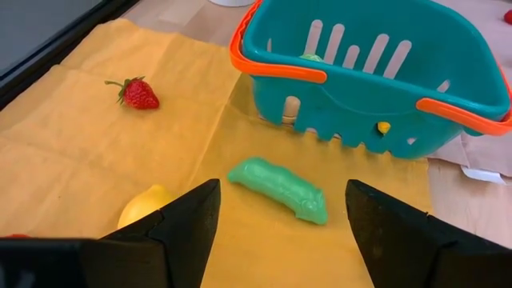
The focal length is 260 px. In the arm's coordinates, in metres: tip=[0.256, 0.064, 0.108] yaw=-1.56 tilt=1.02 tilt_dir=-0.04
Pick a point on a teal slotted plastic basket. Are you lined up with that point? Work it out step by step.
Teal slotted plastic basket: at (408, 73)
Going straight down, the gripper lands at: (260, 263)
Error right in the picture ≈ 0.176 m
Error up in the picture ≈ 0.209 m
Picture right, in the arm's axes = (cos(yaw), sin(yaw)) = (cos(-1.56), sin(-1.56)) = (0.011, -1.000)
Picture up, in the arm's axes = (-sin(yaw), cos(yaw)) = (1.000, 0.011)
Move = error right × picture right + error up × picture up = 0.176 × (0.011, -1.000) + 0.209 × (1.000, 0.011) = (0.211, -0.174) m
New position = tip + move = (0.256, 0.064) + (0.211, -0.174) = (0.467, -0.110) m
Distance to move = √(0.211² + (-0.174)²) = 0.273 m
Lined up (within 0.02 m)? 0.273 ≥ 0.02, so no
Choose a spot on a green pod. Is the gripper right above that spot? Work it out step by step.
Green pod: at (267, 178)
Going straight down, the gripper lands at: (260, 263)
Error right in the picture ≈ 0.004 m
Error up in the picture ≈ 0.061 m
Picture right, in the arm's axes = (cos(yaw), sin(yaw)) = (cos(-1.56), sin(-1.56)) = (0.011, -1.000)
Picture up, in the arm's axes = (-sin(yaw), cos(yaw)) = (1.000, 0.011)
Move = error right × picture right + error up × picture up = 0.004 × (0.011, -1.000) + 0.061 × (1.000, 0.011) = (0.061, -0.003) m
New position = tip + move = (0.256, 0.064) + (0.061, -0.003) = (0.317, 0.061) m
Distance to move = √(0.061² + (-0.003)²) = 0.061 m
Lined up (within 0.02 m)? 0.061 ≥ 0.02, so no
